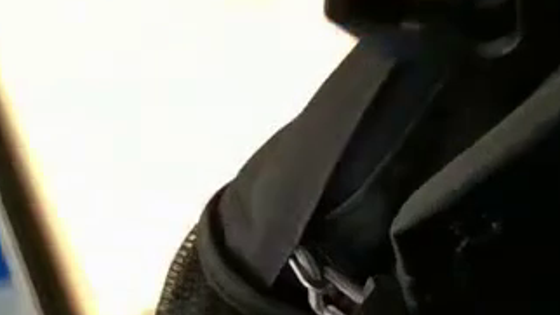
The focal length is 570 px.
**Question:** Tell me how far into the scene the point at 393,279 sits, measured from the camera.
[1] 9.8 cm
[2] 4.9 cm
**Answer:** [1]

**Question:** Order the point at 280,113 and the point at 395,107 by distance to the camera: which is closest?
[1] the point at 280,113
[2] the point at 395,107
**Answer:** [2]

**Question:** Next, the distance between the point at 395,107 and the point at 414,136.
**Answer:** 0.7 cm

**Question:** The point at 414,136 or the point at 388,298: which one is farther away from the camera?
[1] the point at 414,136
[2] the point at 388,298
**Answer:** [1]

**Question:** Tell me how far it is between the point at 235,25 and the point at 280,113.
[1] 2.6 cm
[2] 3.8 cm
**Answer:** [2]

**Question:** The point at 180,178 closer than the point at 235,25?
[1] Yes
[2] No
**Answer:** [2]

**Question:** I'm wondering how far the point at 393,279 is from the point at 388,298.
**Answer:** 1.0 cm

